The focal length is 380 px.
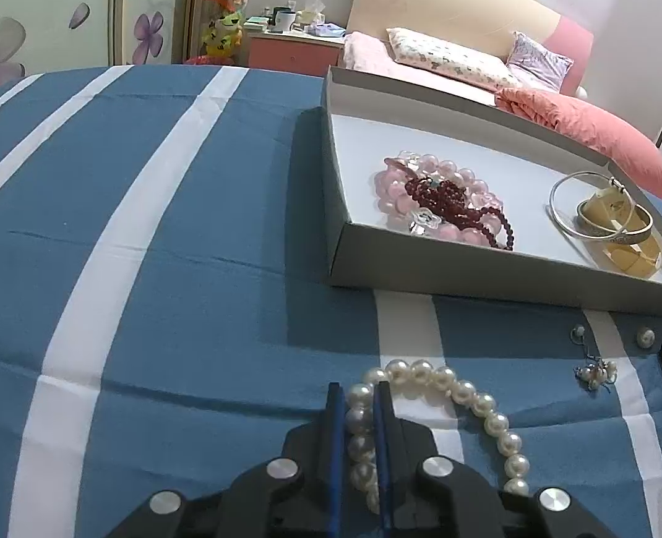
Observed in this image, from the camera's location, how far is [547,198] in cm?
27.4

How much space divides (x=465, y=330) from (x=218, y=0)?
6.792 feet

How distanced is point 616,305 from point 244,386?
21.5 cm

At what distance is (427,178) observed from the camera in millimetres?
219

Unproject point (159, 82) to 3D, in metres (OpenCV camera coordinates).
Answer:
(-0.160, -0.175, 0.297)

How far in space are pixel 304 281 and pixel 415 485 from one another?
10.6cm

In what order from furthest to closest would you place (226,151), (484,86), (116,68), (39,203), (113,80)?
(484,86), (116,68), (113,80), (226,151), (39,203)

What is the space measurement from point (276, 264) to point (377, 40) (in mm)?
2016

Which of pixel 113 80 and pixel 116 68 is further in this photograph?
pixel 116 68

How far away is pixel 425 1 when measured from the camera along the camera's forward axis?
1638 mm

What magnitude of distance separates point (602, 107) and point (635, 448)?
285.6 centimetres

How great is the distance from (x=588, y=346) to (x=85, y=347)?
238 millimetres

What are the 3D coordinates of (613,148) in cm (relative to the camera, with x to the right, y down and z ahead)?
(95.1, -44.2, 99.2)

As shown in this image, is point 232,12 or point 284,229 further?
point 232,12

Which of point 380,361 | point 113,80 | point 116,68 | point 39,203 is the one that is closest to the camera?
point 380,361

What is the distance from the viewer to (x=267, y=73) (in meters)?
0.344

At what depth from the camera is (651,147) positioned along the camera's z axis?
102.6 centimetres

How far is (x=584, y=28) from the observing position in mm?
1632

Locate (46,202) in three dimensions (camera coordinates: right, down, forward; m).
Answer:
(-0.161, -0.041, 0.168)

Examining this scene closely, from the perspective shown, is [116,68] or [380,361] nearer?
[380,361]

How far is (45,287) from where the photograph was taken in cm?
13.3

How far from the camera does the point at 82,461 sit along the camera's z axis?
9.2 cm

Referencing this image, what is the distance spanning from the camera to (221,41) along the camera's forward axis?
5.429 feet
